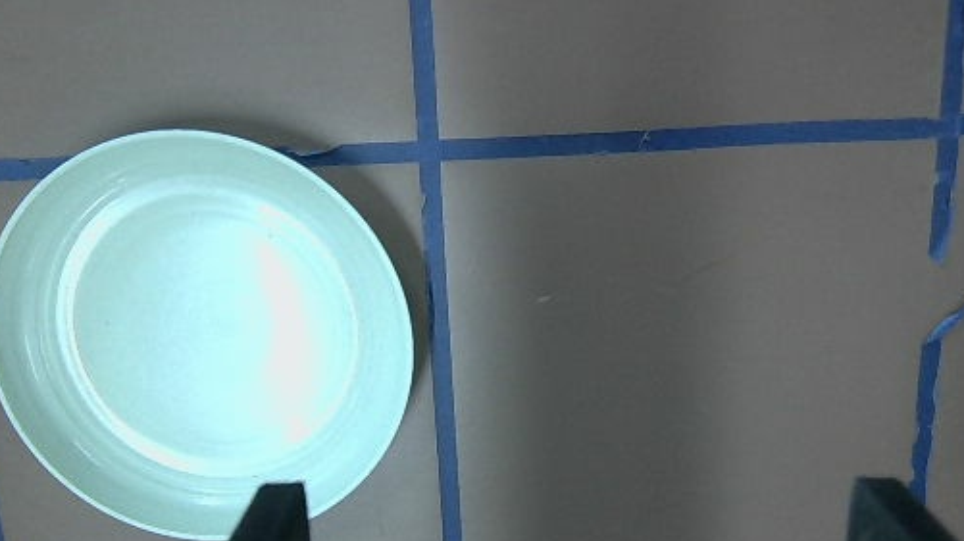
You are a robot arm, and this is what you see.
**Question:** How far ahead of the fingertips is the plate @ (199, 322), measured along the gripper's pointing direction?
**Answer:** About 265 mm.

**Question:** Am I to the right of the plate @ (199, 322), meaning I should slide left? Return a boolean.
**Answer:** True

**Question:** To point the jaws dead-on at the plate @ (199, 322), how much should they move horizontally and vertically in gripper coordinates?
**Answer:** Left by 167 mm; down by 35 mm.

